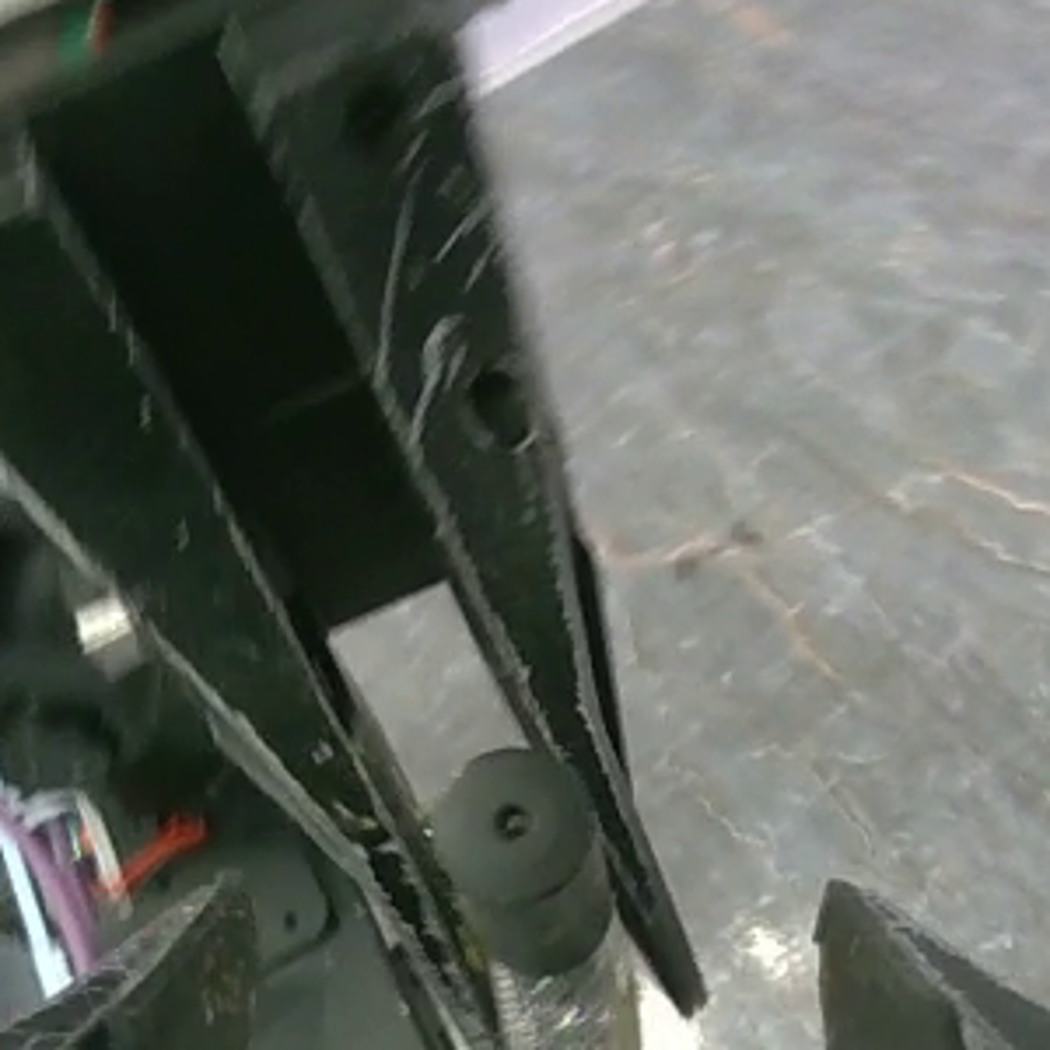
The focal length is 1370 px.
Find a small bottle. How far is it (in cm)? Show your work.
Location: (512, 831)
Edge pixels: (478, 941), (614, 906)
Apparent span = √((614 − 478)² + (941 − 906)²) = 140 px
Physical span ≈ 1.7 cm
Depth = focal length × physical span ÷ apparent span = 1370 × 1.7 ÷ 140 = 16.6 cm
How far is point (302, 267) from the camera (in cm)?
16.0
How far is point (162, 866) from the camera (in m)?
0.529
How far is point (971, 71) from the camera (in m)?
0.588
